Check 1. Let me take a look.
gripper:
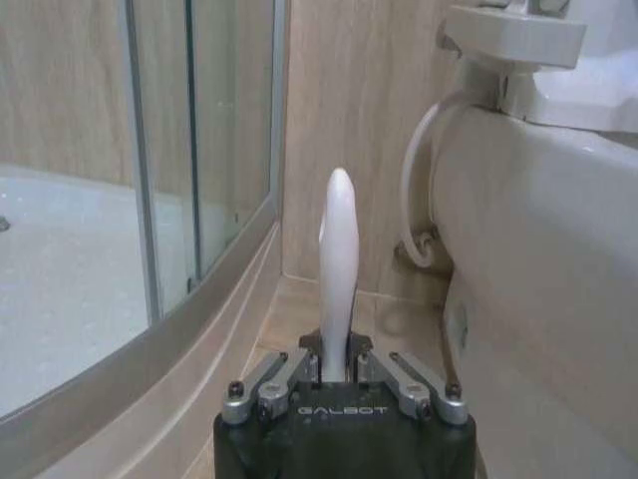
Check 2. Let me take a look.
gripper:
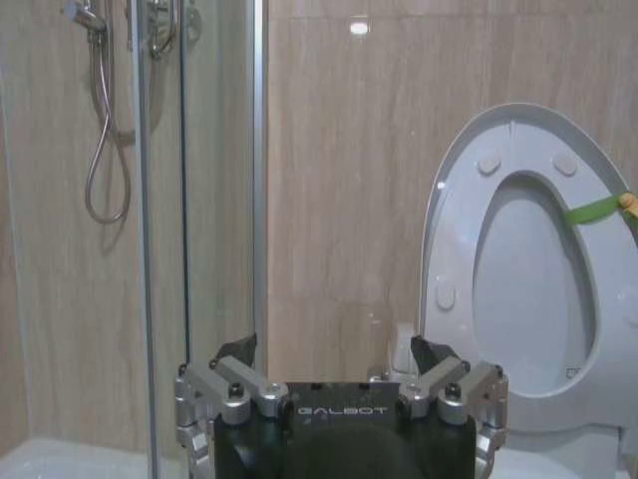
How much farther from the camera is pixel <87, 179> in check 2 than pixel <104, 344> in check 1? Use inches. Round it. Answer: 21
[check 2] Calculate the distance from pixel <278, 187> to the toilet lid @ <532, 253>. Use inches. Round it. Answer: 27
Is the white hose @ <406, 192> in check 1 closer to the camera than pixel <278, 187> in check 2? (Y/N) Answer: Y
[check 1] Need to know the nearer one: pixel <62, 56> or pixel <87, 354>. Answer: pixel <87, 354>
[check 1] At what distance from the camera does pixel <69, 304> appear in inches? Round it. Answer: 23
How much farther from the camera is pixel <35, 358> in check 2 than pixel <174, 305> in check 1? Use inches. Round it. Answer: 26
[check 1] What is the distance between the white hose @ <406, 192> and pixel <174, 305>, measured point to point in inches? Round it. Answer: 15
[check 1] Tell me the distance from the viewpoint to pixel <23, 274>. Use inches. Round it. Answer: 25
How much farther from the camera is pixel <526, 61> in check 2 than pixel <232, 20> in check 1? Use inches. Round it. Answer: 10
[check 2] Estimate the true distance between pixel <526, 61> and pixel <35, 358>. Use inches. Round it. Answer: 67
